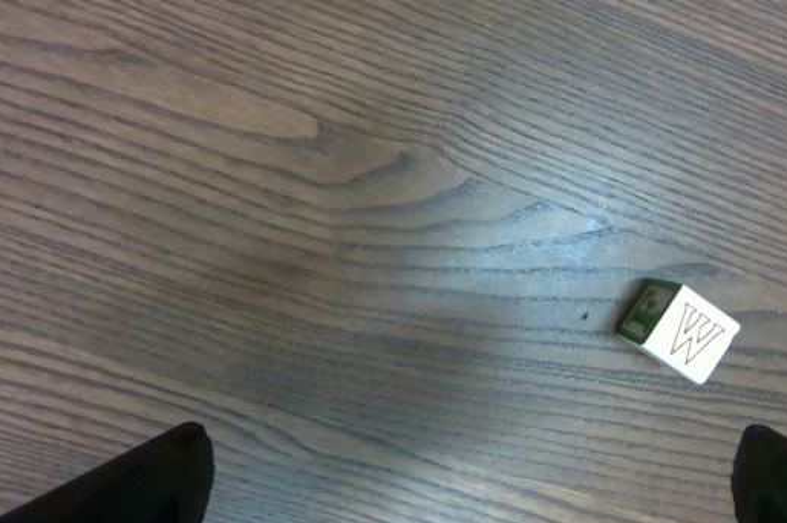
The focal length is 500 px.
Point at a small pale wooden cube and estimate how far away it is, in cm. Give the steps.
Location: (683, 331)
Endpoints: (636, 300), (721, 357)
Size in the image = sqrt((721 - 636)^2 + (357 - 300)^2) = 102 px
Real size: about 4.0 cm
Distance from the camera = focal length * real size / size in the image = 500 * 4.0 / 102 = 19.6 cm
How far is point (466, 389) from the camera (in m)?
0.220
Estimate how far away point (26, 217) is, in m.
0.198
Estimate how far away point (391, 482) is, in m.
0.219
